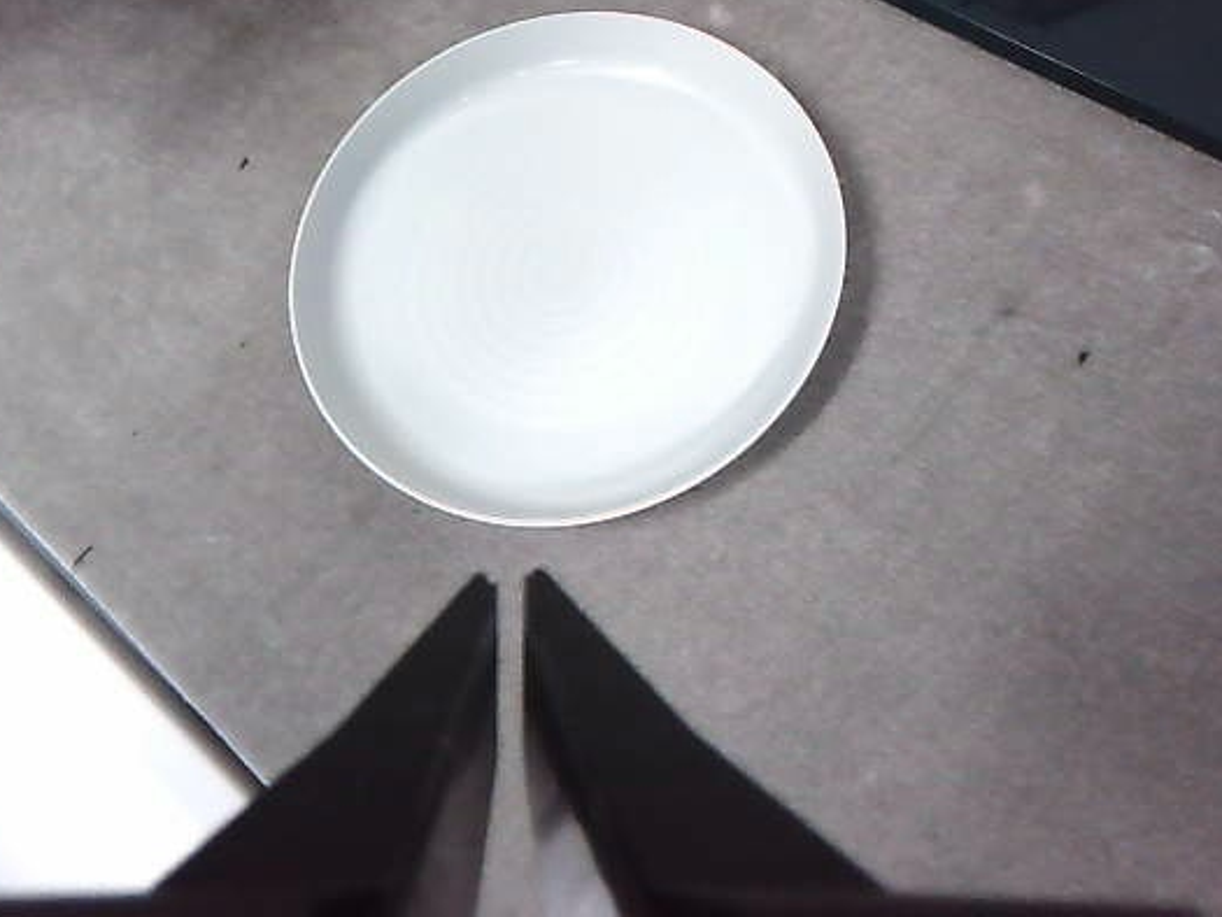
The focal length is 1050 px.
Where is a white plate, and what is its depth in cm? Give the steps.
Location: (566, 266)
Endpoints: (292, 269), (841, 269)
Size in the image = 841 - 292 = 549 px
Real size ≈ 18.4 cm
Depth = focal length × real size / size in the image = 1050 × 18.4 / 549 = 35.2 cm
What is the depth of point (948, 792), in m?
0.281
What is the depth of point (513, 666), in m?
0.319
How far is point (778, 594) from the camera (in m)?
0.309
